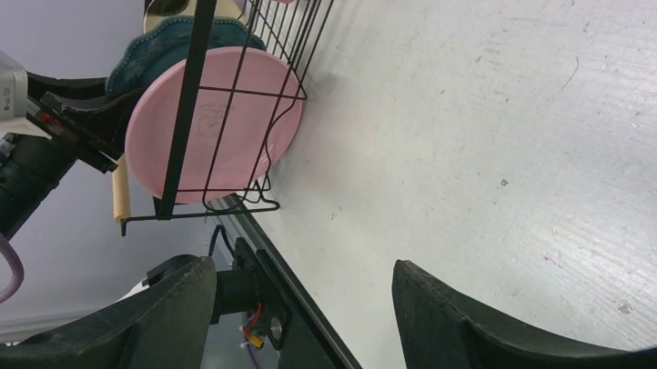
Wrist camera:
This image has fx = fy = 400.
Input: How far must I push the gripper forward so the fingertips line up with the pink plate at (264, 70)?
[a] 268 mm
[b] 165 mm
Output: a
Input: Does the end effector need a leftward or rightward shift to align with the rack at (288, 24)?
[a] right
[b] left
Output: b
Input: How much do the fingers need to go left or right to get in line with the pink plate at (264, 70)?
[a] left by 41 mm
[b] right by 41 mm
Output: a
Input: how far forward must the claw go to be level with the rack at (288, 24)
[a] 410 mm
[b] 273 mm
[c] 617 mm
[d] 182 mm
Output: a
